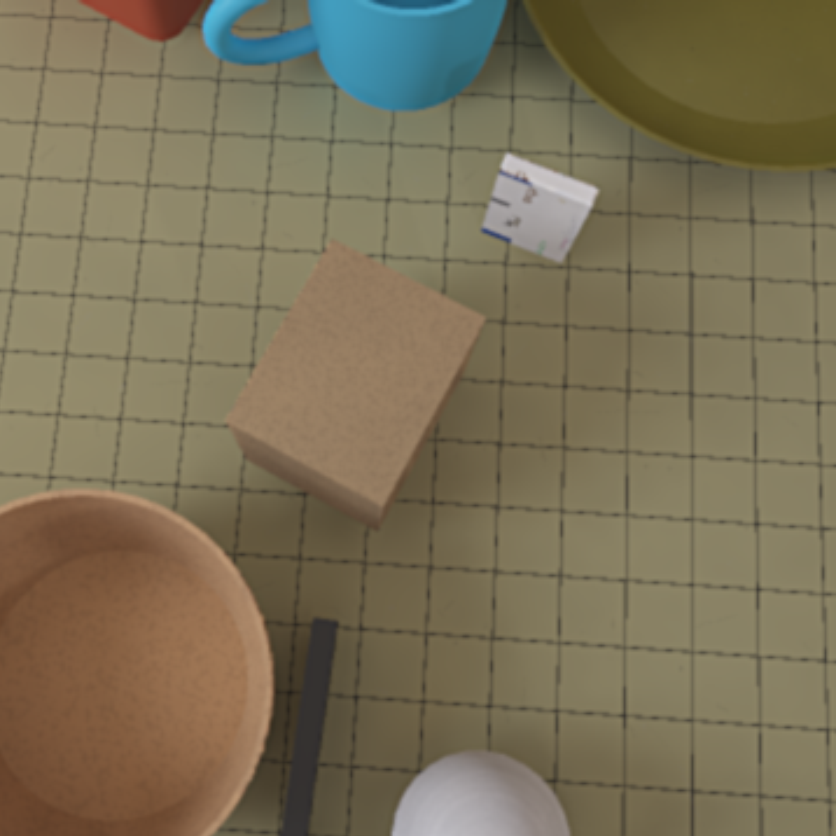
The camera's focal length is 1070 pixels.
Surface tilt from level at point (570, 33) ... 21°
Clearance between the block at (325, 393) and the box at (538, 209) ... 5.4 centimetres
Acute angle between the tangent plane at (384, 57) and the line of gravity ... 1°
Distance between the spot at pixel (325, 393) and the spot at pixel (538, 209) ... 11.0 centimetres
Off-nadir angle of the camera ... 13°
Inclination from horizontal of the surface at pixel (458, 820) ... 30°
